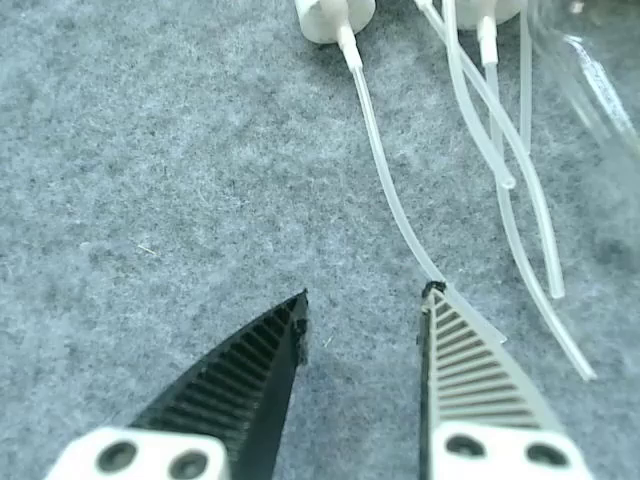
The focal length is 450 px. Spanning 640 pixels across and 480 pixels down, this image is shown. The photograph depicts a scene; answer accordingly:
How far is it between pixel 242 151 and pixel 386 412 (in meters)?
0.092

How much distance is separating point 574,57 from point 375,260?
8.4 centimetres

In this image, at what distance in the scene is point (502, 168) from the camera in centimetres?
13.3

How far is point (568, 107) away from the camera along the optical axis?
133 millimetres

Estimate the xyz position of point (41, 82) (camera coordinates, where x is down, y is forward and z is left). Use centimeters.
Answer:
(-5.6, 16.0, 9.8)

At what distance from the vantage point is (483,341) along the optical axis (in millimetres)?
100

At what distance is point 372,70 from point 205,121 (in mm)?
57

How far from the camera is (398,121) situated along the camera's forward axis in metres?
0.140

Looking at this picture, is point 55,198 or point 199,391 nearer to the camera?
point 199,391

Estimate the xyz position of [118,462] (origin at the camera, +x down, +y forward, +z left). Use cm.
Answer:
(3.6, 7.4, 3.3)

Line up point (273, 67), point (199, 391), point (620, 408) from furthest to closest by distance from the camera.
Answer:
point (273, 67) > point (620, 408) > point (199, 391)

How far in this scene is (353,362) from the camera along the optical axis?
135 mm

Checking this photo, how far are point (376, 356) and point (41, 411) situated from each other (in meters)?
0.110

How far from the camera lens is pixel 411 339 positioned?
0.133 m

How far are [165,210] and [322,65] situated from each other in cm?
6.9

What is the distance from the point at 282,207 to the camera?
0.143 m

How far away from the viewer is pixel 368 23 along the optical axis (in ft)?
0.477

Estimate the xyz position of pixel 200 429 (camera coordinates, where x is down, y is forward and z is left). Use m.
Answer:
(0.035, 0.084, 0.022)

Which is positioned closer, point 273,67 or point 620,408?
point 620,408

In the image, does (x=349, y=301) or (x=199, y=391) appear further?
(x=349, y=301)

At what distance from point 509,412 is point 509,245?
62 mm

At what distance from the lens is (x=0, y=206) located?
15.7 cm

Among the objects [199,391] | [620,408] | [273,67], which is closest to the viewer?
[199,391]
